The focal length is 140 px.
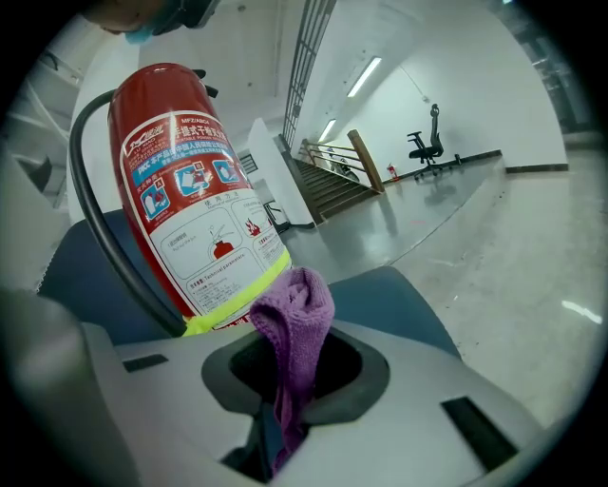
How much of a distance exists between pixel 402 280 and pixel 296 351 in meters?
0.23

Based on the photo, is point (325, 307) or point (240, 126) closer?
point (325, 307)

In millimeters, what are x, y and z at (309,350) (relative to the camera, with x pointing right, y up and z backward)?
(4, -57, -68)

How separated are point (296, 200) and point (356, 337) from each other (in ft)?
7.90

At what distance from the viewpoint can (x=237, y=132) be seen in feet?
14.77

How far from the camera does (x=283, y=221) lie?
407.3cm

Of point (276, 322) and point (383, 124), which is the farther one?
point (383, 124)

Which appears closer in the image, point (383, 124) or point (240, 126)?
point (383, 124)

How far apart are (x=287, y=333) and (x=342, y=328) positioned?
0.03m

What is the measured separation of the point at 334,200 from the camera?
8.319ft

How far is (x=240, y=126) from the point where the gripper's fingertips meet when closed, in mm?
6738

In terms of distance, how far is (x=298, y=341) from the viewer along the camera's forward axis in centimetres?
6.7

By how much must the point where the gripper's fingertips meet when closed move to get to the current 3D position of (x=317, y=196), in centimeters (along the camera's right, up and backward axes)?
(33.8, 101.9, -265.5)

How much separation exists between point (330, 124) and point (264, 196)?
3243 millimetres

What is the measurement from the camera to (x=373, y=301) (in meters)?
0.21

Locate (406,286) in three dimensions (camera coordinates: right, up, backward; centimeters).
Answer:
(17.3, -6.9, -20.2)

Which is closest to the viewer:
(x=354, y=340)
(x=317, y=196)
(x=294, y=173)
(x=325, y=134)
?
(x=354, y=340)

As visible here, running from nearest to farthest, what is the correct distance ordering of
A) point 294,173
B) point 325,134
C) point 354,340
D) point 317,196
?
1. point 354,340
2. point 294,173
3. point 317,196
4. point 325,134

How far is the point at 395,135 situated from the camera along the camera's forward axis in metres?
2.34

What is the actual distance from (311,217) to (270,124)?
532.1 centimetres

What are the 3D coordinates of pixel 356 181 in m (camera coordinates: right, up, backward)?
(1.175, 1.350, -2.784)

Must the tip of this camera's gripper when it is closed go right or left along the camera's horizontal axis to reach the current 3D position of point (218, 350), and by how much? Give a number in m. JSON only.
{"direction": "left", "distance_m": 0.033}

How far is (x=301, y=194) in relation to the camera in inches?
80.22

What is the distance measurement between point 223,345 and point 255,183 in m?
5.83

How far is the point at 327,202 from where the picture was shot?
8.310 feet

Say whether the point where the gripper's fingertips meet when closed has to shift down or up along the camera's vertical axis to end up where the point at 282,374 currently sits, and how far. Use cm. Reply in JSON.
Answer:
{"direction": "down", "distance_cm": 2.5}

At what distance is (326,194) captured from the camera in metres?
2.73
